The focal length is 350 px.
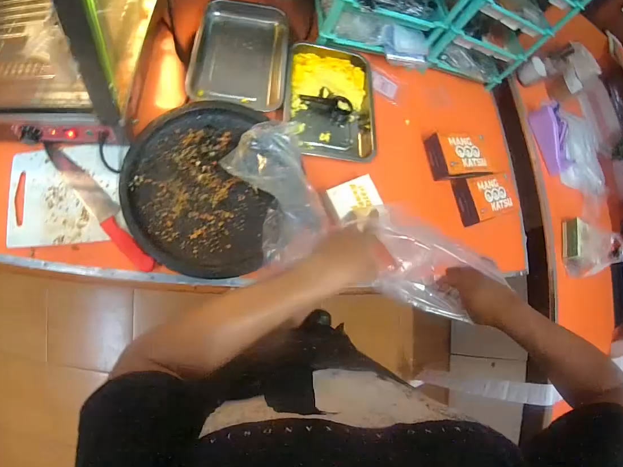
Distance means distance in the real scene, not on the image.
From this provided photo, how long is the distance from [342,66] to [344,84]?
56 millimetres

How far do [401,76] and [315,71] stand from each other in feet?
0.84

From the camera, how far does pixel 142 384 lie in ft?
0.87

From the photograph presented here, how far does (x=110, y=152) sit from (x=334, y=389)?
607 millimetres

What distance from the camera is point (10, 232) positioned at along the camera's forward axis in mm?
517

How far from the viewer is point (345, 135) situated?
807 mm

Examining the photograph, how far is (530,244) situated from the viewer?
48.53 inches

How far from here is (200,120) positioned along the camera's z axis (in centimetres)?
66.2

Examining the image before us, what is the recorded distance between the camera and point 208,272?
59.1cm

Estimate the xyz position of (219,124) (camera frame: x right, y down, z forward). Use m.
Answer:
(-0.187, -0.223, 0.675)

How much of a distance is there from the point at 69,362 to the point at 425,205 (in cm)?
155.6

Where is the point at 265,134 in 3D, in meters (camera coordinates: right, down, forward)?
(-0.084, -0.184, 0.624)

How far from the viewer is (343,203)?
69.7 cm

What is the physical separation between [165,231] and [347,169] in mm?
409

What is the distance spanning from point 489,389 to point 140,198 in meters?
1.16

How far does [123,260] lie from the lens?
1.913ft

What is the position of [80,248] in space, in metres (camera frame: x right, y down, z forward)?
(-0.440, 0.040, 0.565)

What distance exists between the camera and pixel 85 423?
24.1 centimetres
